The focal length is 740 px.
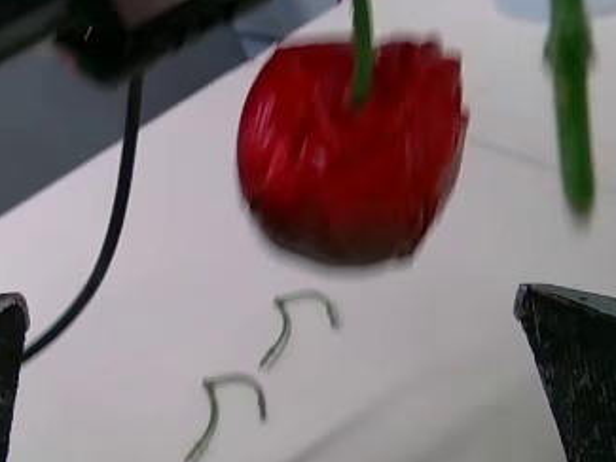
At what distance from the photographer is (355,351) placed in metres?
0.351

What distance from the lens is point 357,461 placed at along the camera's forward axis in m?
0.302

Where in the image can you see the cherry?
[353, 150]

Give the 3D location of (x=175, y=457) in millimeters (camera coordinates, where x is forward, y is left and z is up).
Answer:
(338, 62, -105)

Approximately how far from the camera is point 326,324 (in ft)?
1.220

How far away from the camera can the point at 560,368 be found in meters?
0.096

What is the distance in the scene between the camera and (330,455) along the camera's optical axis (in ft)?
1.011

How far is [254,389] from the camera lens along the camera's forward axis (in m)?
0.354

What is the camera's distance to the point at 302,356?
360mm

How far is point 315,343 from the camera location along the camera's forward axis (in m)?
0.364

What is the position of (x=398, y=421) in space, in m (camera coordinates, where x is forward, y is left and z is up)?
(0.310, -0.037, -0.079)
